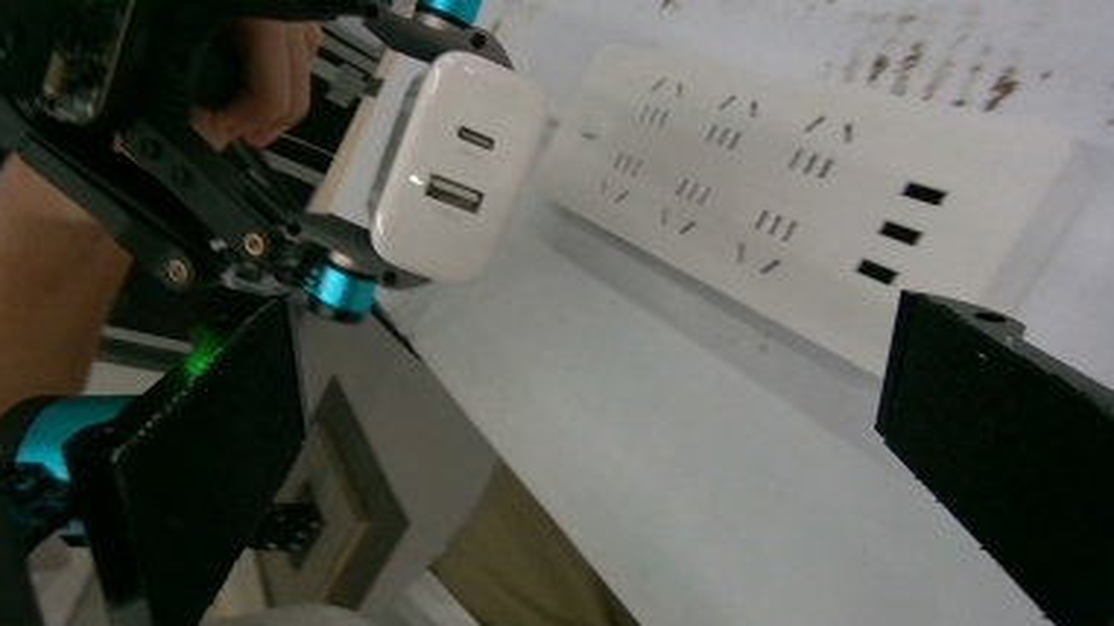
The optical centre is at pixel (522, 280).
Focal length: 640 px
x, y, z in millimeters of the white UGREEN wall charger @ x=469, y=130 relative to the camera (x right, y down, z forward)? (-11, -31, 132)
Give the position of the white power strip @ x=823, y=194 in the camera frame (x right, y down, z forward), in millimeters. (105, -30, 222)
